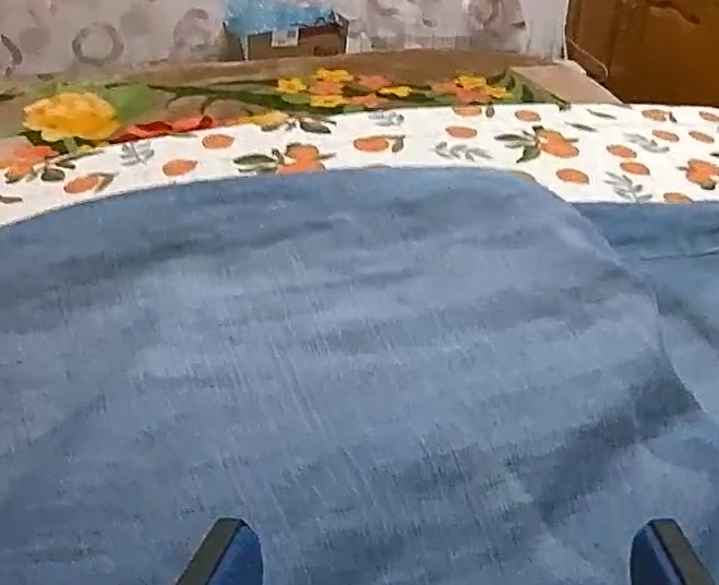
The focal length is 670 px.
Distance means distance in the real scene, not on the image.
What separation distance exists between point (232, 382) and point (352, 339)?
3.9cm

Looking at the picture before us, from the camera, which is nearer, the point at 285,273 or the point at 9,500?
the point at 9,500

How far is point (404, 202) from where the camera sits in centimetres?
25.3

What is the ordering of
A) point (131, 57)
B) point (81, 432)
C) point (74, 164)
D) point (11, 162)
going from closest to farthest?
1. point (81, 432)
2. point (74, 164)
3. point (11, 162)
4. point (131, 57)

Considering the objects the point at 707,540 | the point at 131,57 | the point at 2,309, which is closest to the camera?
the point at 707,540

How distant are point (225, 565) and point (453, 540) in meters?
0.071

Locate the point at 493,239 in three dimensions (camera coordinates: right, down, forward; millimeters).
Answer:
(49, -20, 245)

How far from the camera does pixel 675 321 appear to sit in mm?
250

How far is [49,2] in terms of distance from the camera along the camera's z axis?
1.714 meters

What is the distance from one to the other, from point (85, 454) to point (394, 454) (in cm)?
8.6

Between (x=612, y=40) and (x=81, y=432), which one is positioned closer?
(x=81, y=432)

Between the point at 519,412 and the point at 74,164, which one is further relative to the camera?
the point at 74,164

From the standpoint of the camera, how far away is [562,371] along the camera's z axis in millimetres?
195

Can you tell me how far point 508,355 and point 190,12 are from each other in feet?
6.401

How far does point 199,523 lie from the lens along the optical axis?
0.157 metres

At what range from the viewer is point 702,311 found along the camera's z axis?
0.253 meters

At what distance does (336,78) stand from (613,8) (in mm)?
1124

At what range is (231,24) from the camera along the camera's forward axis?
1853 mm

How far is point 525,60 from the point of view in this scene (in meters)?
1.519

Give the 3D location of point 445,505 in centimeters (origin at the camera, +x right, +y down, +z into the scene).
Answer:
(2.1, 5.2, 15.9)

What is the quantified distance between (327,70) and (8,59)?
1.112m

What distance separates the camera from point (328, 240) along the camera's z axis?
0.792ft

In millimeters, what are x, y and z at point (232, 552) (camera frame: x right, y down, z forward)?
(-22, 42, 103)
